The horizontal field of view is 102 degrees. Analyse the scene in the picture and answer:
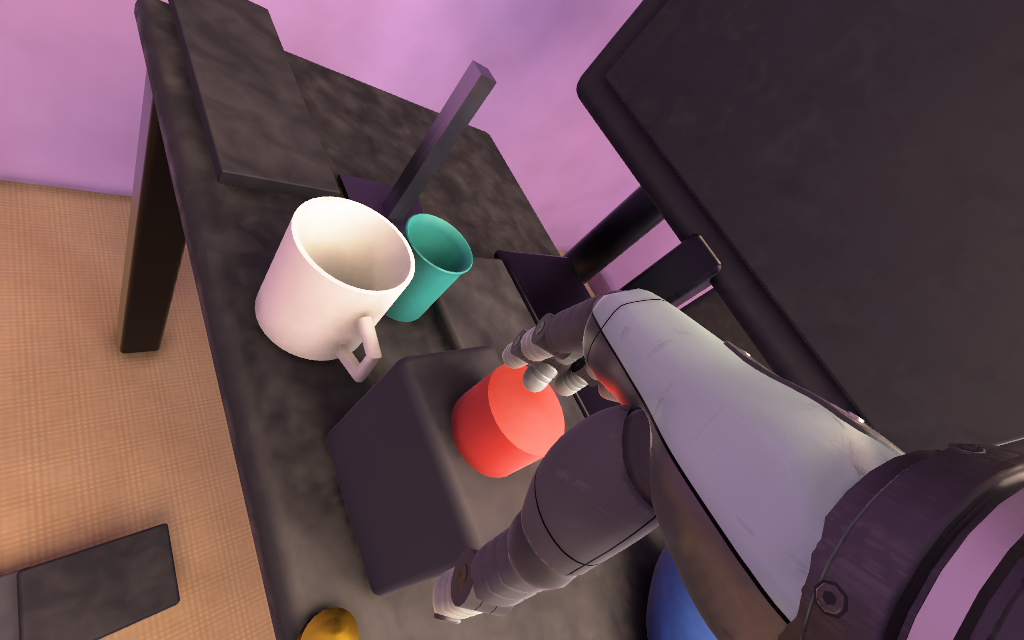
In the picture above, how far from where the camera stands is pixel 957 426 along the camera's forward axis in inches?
14.63

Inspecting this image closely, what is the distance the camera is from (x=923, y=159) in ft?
1.236

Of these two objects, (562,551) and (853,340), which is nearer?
(562,551)

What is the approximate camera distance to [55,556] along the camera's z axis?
0.708 meters

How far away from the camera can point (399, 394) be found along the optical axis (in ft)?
0.860

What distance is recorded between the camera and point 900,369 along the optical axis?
1.294 ft

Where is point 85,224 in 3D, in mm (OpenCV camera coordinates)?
(-1044, -234, 1013)

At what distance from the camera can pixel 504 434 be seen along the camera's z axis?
22.7 centimetres

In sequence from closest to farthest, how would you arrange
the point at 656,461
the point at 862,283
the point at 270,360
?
the point at 656,461 → the point at 270,360 → the point at 862,283

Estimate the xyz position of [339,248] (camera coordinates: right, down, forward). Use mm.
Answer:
(-164, -68, 394)

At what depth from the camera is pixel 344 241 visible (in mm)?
388

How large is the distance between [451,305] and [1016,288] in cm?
51.8

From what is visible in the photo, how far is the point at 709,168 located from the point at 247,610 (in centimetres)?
112.3

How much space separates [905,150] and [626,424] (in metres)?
0.480

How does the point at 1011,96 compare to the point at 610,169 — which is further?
the point at 610,169

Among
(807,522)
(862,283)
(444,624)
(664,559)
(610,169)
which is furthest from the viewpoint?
(610,169)

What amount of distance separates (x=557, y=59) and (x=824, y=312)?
125.4cm

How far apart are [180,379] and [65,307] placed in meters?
0.268

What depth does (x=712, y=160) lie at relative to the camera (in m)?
0.494

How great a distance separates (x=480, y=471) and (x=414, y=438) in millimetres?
45

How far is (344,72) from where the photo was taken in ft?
3.555

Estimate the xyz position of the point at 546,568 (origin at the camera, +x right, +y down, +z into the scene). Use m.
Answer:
(0.009, 0.065, 0.109)

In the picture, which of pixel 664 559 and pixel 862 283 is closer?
pixel 862 283
